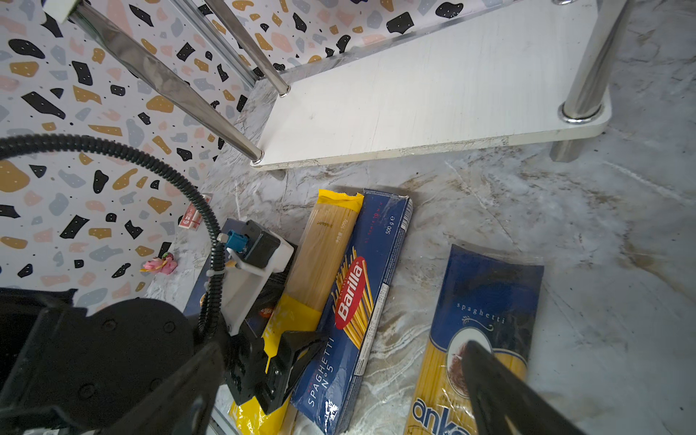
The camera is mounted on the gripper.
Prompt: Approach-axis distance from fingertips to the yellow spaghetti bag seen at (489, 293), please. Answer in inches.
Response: 4.7 in

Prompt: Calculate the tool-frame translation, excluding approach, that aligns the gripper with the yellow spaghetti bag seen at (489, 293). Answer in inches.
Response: 5.6 in to the right, then 3.2 in down

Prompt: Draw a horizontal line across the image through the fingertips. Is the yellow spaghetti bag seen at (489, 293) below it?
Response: no

